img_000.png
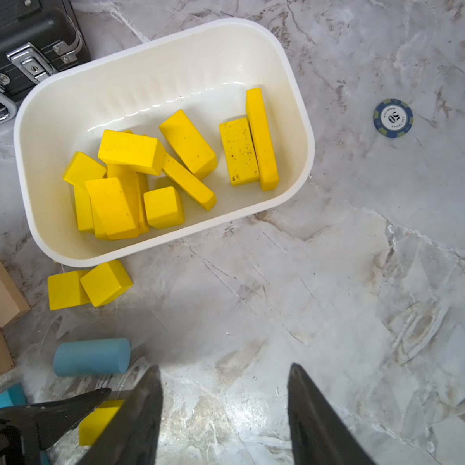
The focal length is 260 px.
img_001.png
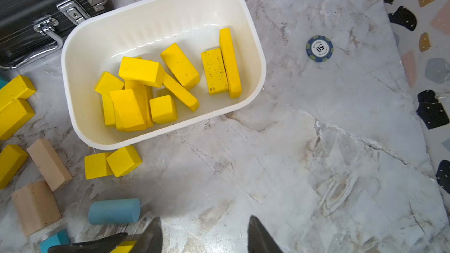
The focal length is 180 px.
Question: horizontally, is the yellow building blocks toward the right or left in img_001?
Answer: left

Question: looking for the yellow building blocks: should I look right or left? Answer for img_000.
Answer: left

